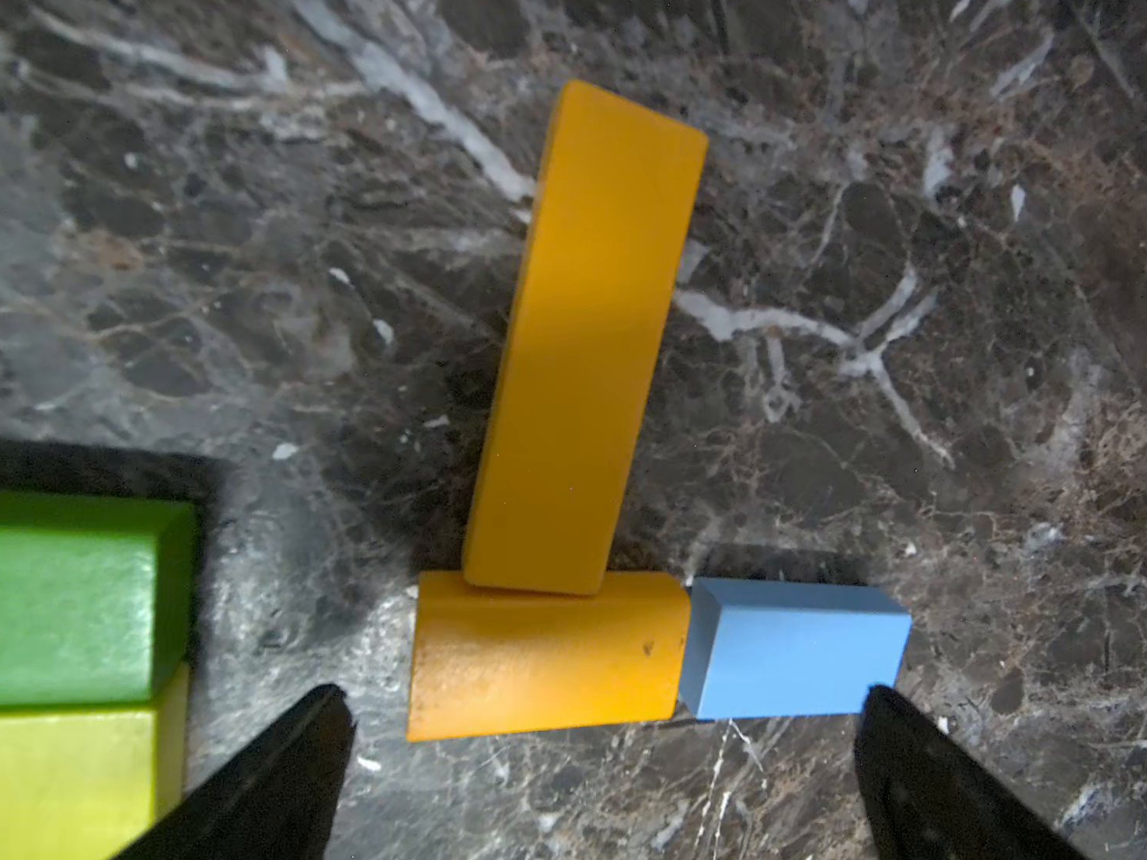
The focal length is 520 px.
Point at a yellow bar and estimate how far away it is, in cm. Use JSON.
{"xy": [623, 159], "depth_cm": 9.7}
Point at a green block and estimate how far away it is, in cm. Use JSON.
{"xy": [22, 593], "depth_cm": 8.3}
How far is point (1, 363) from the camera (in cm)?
8.9
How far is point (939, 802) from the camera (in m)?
0.07
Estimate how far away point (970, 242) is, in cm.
14.2
